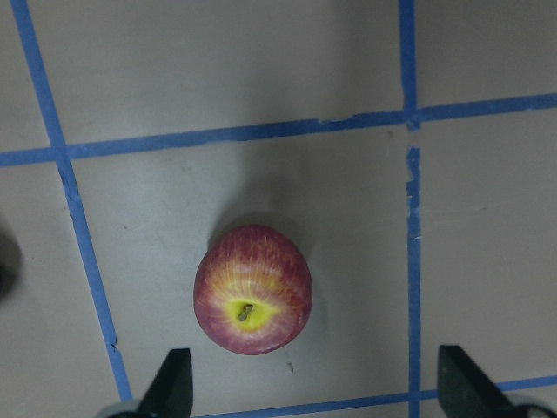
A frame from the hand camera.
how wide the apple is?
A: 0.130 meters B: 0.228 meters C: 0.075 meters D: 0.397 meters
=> C: 0.075 meters
